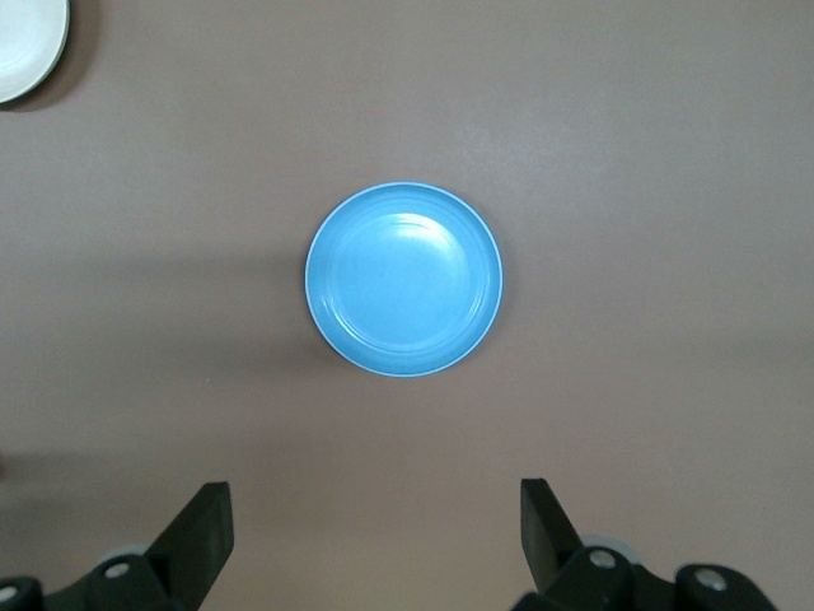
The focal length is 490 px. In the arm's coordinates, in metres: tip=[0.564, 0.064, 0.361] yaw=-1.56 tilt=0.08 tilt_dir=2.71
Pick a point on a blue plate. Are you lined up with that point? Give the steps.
Blue plate: at (403, 281)
Spot straight below the gripper: (408, 300)
Gap right in the picture ≈ -0.004 m
Gap up in the picture ≈ 0.019 m
Picture right, in the arm's axes = (cos(yaw), sin(yaw)) = (cos(-1.56), sin(-1.56)) = (0.011, -1.000)
Picture up, in the arm's axes = (-sin(yaw), cos(yaw)) = (1.000, 0.011)
Move = gap right × picture right + gap up × picture up = -0.004 × (0.011, -1.000) + 0.019 × (1.000, 0.011) = (0.019, 0.004) m
Target = tip + move = (0.564, 0.064) + (0.019, 0.004) = (0.583, 0.068) m
Length of the move = √(0.019² + 0.004²) = 0.019 m
Lined up (within 0.02 m)? 0.019 < 0.02, so yes
